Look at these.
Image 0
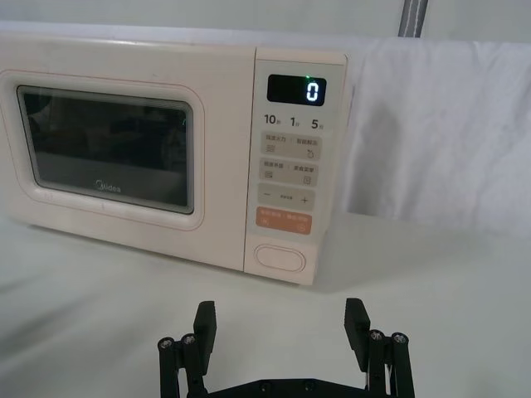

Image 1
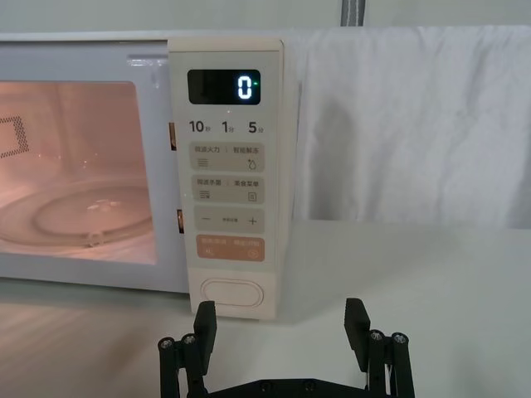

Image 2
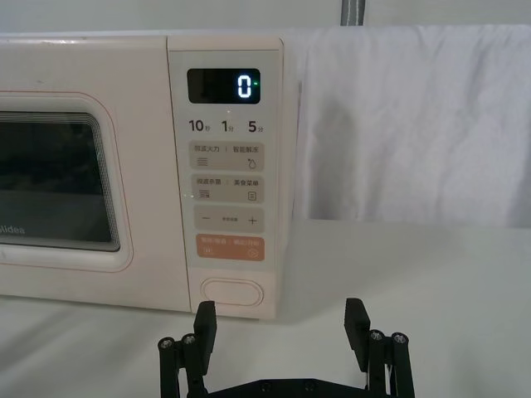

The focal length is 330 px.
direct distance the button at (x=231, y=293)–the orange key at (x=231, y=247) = 0.048 meters.
